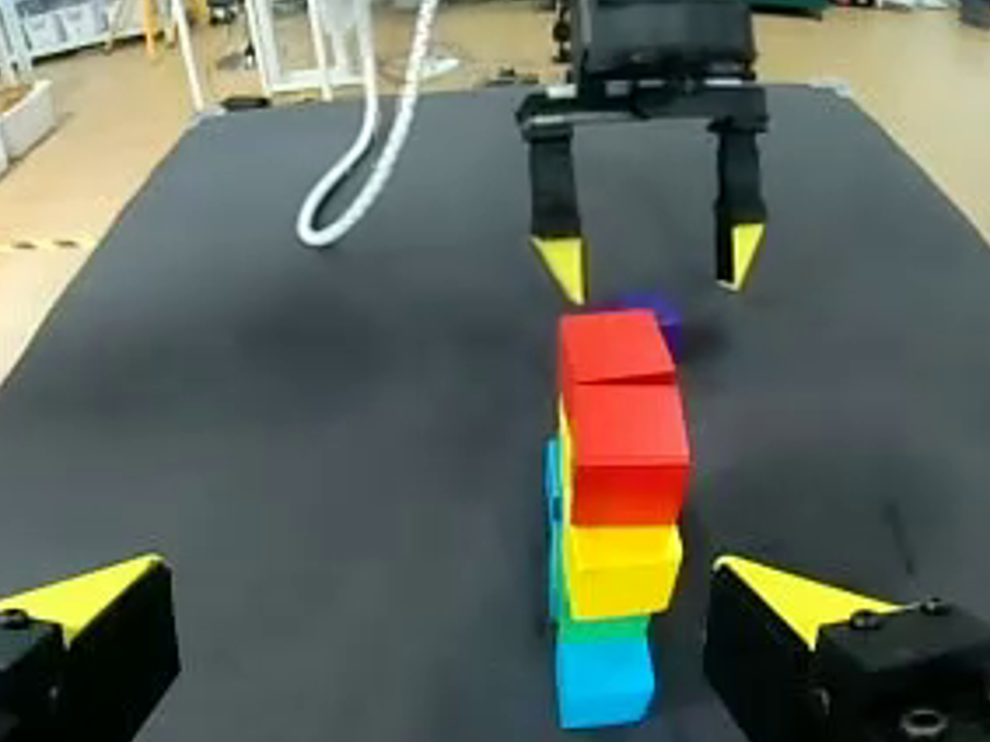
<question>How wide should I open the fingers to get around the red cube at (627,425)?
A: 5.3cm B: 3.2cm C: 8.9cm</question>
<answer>B</answer>
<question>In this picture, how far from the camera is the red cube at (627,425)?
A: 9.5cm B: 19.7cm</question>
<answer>B</answer>
